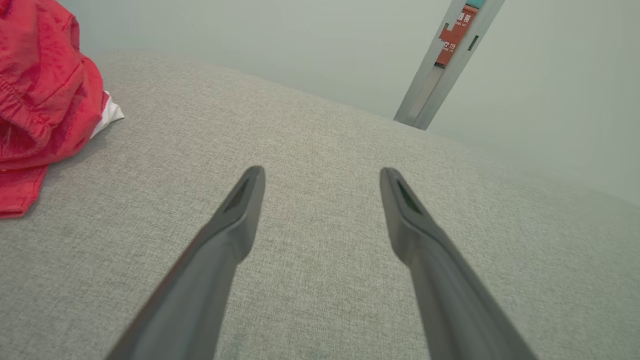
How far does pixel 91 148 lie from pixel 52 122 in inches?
1.90

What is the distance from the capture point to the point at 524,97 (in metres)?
0.698

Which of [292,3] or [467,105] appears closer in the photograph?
[292,3]

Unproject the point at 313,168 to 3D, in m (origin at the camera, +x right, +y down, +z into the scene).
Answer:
(-0.007, -0.012, 0.289)

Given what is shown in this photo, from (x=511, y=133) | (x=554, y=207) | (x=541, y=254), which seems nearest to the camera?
(x=541, y=254)

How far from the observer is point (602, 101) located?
2.252ft

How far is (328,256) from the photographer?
22.2 centimetres

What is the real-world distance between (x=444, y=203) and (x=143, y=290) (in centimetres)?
27.9

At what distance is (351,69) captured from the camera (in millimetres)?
687

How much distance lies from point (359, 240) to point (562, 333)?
7.07 inches

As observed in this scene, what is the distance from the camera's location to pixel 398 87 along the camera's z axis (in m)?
0.710

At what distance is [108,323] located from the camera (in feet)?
0.513

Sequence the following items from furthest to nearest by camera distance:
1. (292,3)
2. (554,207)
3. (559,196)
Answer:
(292,3) → (559,196) → (554,207)

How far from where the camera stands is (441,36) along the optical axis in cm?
63.2

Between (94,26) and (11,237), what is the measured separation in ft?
2.420

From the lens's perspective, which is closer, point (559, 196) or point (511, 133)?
point (559, 196)

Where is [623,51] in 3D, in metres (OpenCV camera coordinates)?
(0.697, -0.292, 0.609)

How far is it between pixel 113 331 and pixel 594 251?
466mm

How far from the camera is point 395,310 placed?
0.206m

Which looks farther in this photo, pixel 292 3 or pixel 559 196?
pixel 292 3

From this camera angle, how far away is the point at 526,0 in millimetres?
566

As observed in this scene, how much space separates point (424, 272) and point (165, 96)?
33.6cm

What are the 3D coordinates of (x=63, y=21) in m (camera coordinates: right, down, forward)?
(-0.203, -0.125, 0.204)
